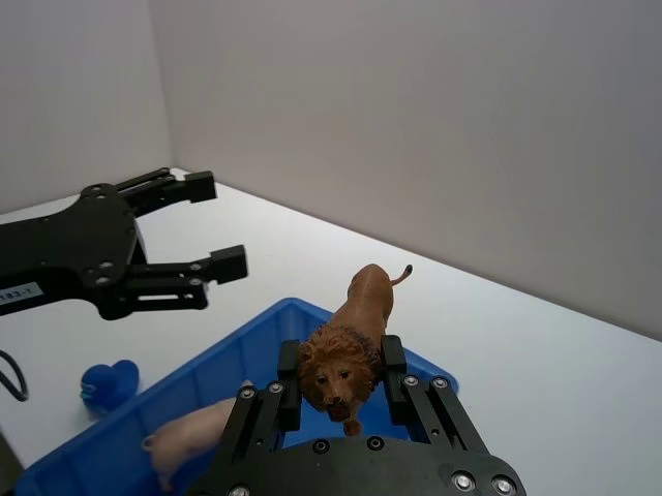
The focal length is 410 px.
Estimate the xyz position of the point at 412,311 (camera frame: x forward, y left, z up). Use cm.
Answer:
(49.1, -10.0, -7.6)

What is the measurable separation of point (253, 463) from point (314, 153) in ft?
1.98

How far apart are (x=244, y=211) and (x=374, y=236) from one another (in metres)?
0.24

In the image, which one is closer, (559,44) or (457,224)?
(559,44)

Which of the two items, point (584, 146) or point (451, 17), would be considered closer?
point (584, 146)

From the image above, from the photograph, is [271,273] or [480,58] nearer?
[480,58]

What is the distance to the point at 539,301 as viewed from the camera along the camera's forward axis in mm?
505

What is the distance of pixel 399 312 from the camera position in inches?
19.28

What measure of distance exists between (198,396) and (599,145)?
0.46m

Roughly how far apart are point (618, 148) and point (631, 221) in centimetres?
7.9

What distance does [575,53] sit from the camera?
403 mm

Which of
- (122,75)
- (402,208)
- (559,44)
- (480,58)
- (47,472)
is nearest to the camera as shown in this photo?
(47,472)

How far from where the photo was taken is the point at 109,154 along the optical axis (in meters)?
0.82

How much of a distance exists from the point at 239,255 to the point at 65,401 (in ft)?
0.95

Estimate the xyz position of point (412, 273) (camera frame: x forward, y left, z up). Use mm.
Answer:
(562, -114, -34)

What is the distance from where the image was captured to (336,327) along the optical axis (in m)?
0.17

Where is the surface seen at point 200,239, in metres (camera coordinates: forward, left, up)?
(0.640, 0.203, 0.015)

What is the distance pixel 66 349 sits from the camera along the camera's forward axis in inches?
16.95

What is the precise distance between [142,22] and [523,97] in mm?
715

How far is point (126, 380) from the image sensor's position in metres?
0.36

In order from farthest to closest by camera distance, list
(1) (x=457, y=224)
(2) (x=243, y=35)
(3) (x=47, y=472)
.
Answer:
(2) (x=243, y=35), (1) (x=457, y=224), (3) (x=47, y=472)

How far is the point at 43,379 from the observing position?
0.40 m

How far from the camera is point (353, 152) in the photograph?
0.62 meters
